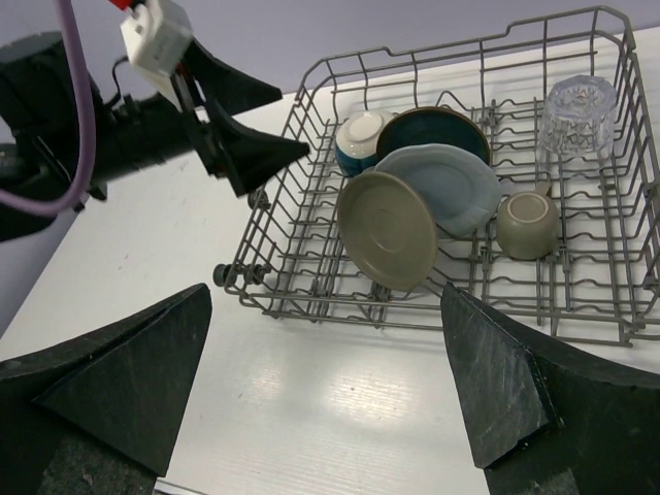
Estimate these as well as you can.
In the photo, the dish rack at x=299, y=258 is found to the left of the gripper.
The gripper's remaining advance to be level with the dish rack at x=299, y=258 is 278 millimetres.
